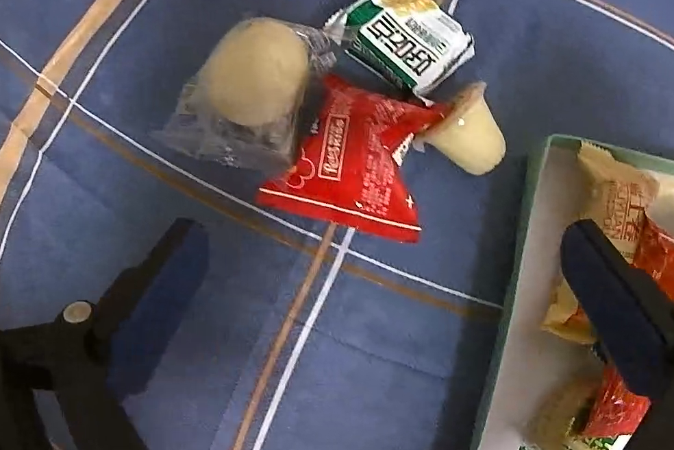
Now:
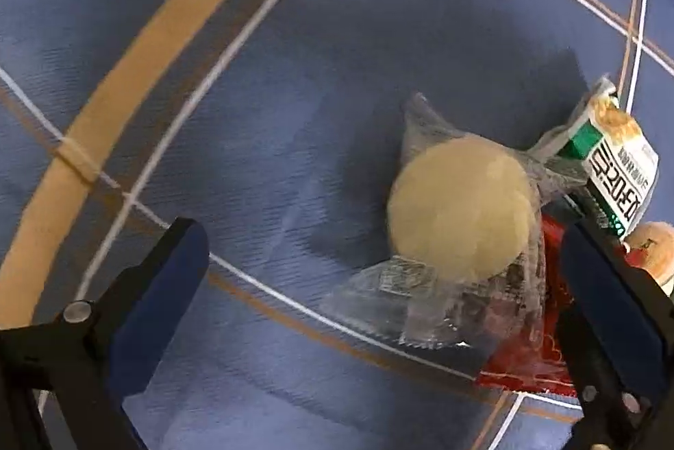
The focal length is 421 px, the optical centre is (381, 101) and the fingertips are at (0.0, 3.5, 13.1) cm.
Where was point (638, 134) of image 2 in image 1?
[434, 9]
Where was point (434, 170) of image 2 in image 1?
[228, 43]
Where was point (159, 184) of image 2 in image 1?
[89, 90]
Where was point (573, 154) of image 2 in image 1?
[350, 23]
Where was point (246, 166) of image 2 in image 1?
[137, 71]
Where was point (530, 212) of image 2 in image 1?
[302, 64]
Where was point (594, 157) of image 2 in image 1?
[374, 25]
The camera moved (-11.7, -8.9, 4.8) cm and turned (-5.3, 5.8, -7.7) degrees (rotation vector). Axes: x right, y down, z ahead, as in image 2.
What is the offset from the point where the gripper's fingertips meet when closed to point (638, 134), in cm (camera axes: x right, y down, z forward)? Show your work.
Match in image 1: (434, 9)
Lens distortion: too large to triangulate
Depth by eye: about 18.7 cm
Right of the camera: about 13.2 cm
Down from the camera: about 1.7 cm
From the fingertips = (right, down, depth) - fingertips = (13.2, 1.7, 18.7) - (0.0, 3.5, 13.1) = (13.2, -1.8, 5.6) cm
Between the fingers? no
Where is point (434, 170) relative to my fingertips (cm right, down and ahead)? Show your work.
Match in image 1: (228, 43)
Lens distortion: small
Without the rotation = (228, 43) rotated by (5.3, -5.8, 7.7) degrees = (187, -25)
Shift in x = 187 - 434 = -247 px
Pixels from centre = 187 - 381 = -194 px
Depth = (focal length * move right - pixels from centre * move ahead) / shift = (421 * (-11.7) - (-194) * 4.8) / (-247) = (-4925.7 - (-931.2)) / (-247) = -3994.5 / (-247) = 16.2 cm
Right of the camera = (x - centre x) * depth / focal length = (434 - 381) * 16.2 / 421 = 2.0 cm
Down from the camera = (y - centre y) * depth / focal length = (170 - 101) * 16.2 / 421 = 2.7 cm
From the fingertips = (right, down, depth) - fingertips = (2.0, 2.7, 16.2) - (0.0, 3.5, 13.1) = (2.0, -0.8, 3.1) cm
Between the fingers? no
